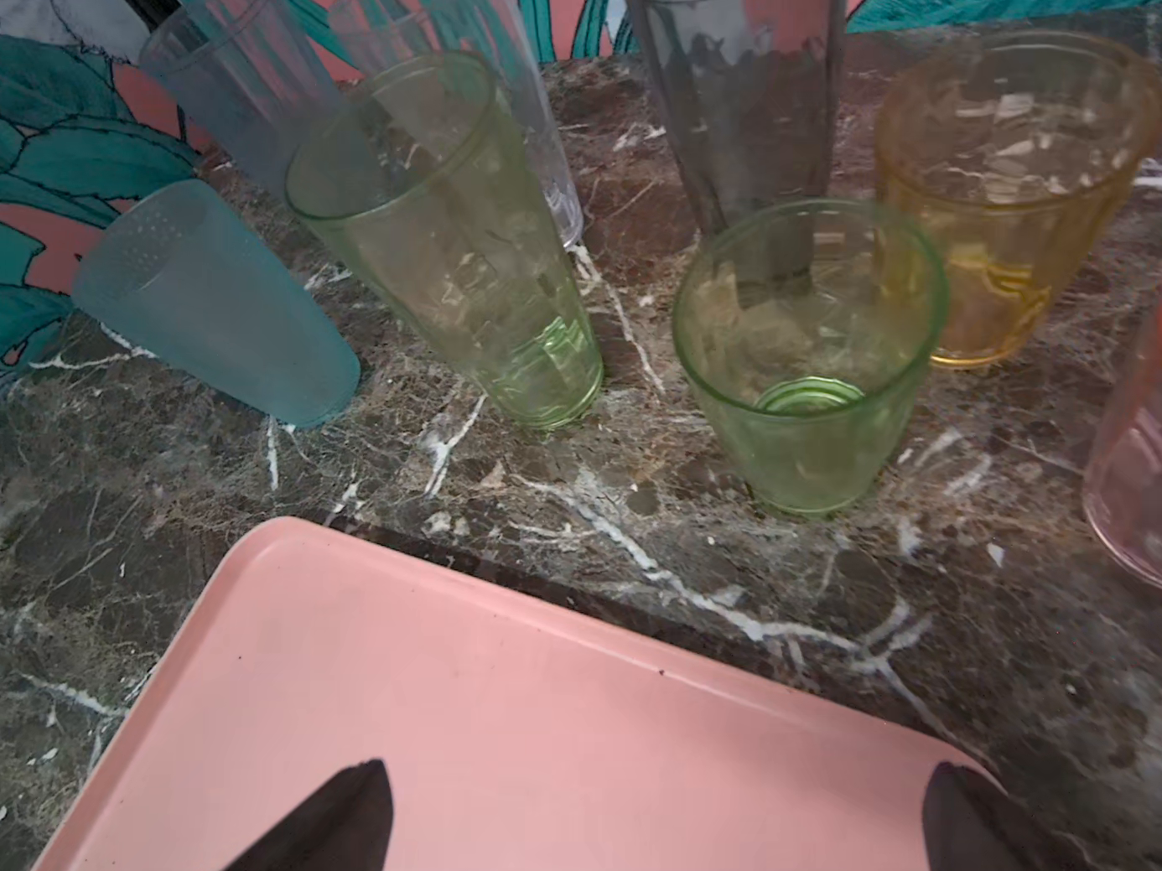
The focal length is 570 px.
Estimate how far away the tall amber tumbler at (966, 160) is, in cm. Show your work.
Real span ≈ 8.4 cm
Edge pixels: (884, 105), (1092, 245)
Span in the image = √((1092 − 884)² + (245 − 105)²) = 251 px
Depth = focal length × real span ÷ span in the image = 570 × 8.4 ÷ 251 = 19.1 cm
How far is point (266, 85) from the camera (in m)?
0.33
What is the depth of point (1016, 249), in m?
0.18
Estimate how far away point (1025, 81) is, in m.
0.20
